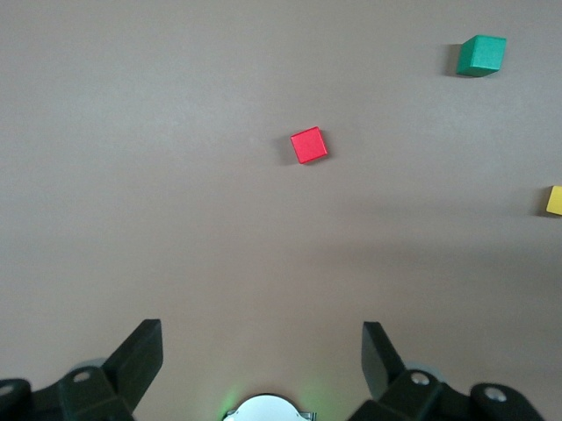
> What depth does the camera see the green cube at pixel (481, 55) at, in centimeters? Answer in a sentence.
The green cube at pixel (481, 55) sits 54.5 centimeters from the camera.
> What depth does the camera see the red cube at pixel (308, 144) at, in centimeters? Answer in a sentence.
The red cube at pixel (308, 144) sits 57.4 centimeters from the camera.
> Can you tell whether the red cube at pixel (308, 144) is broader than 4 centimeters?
yes
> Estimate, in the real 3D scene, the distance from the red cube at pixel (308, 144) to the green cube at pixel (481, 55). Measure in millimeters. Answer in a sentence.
The real-world distance between the red cube at pixel (308, 144) and the green cube at pixel (481, 55) is approximately 312 millimeters.
